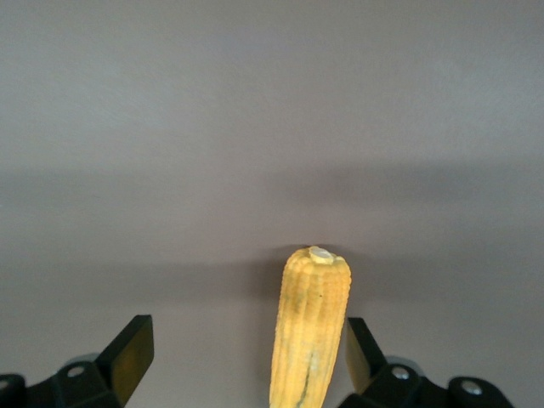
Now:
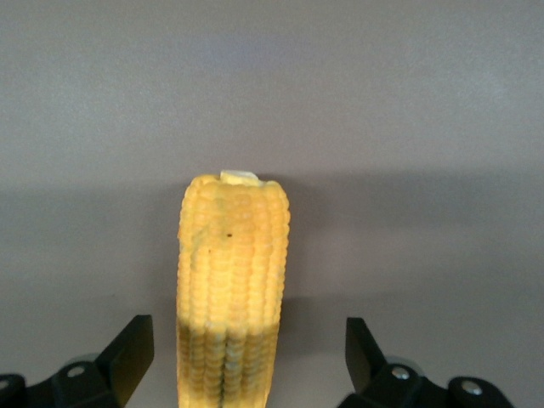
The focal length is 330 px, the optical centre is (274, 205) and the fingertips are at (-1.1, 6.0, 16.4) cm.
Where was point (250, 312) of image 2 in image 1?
[327, 337]
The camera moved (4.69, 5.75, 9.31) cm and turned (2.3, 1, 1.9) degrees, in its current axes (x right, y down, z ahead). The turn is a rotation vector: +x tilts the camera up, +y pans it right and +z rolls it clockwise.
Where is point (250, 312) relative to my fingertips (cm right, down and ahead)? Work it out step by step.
In image 1: (327, 337)
Lens distortion: small
Without the rotation = (327, 337) rotated by (-2.3, -1, -1.9) degrees = (327, 350)
Disparity in x = 327 - 250 = 77 px
Pixels from centre = 327 - 274 = 53 px
Depth = (focal length * move right - pixels from centre * move ahead) / disparity = (330 * 4.69 - 53 * 9.31) / 77 = (1547.7 - 493.43) / 77 = 1054.27 / 77 = 13.7 cm
Right of the camera = (x - centre x) * depth / focal length = (250 - 274) * 13.7 / 330 = -1.0 cm
Down from the camera = (y - centre y) * depth / focal length = (312 - 205) * 13.7 / 330 = 4.4 cm
From the fingertips = (right, down, depth) - fingertips = (-1.0, 4.4, 13.7) - (-1.1, 6.0, 16.4) = (0.1, -1.6, -2.7) cm
Would closing now pinch that exact spot? maybe
